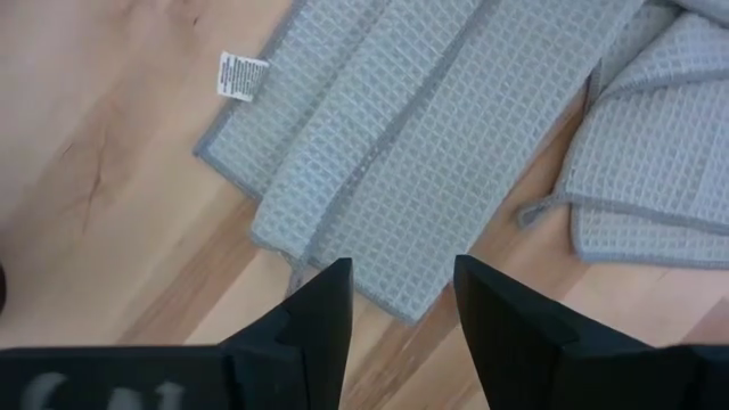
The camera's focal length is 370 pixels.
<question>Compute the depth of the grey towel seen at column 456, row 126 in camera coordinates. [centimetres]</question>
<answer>~22.8 centimetres</answer>
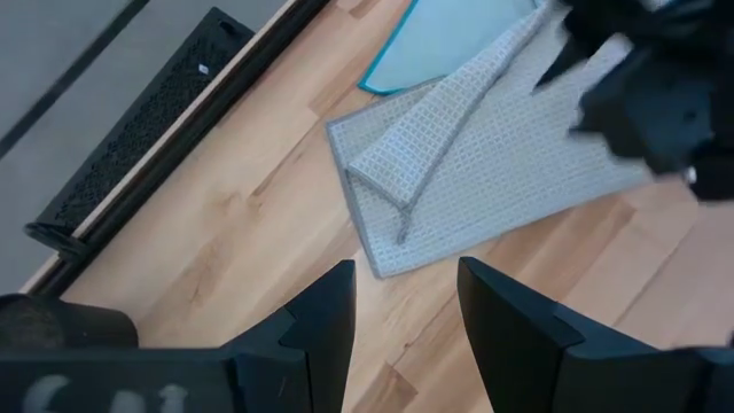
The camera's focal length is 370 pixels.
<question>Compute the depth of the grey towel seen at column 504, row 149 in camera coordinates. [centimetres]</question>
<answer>~37.3 centimetres</answer>
